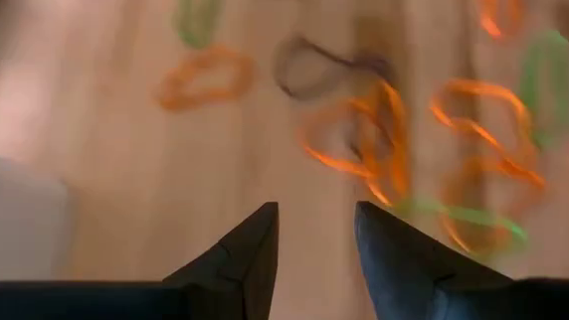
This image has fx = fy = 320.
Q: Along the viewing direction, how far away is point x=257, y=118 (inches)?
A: around 9.1 inches
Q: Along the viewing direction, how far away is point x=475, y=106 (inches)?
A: around 8.3 inches
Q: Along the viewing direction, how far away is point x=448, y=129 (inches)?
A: around 8.3 inches
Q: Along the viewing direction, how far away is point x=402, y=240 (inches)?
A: around 3.0 inches
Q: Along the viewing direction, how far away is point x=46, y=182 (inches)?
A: around 8.4 inches
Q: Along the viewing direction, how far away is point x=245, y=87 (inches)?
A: around 9.4 inches
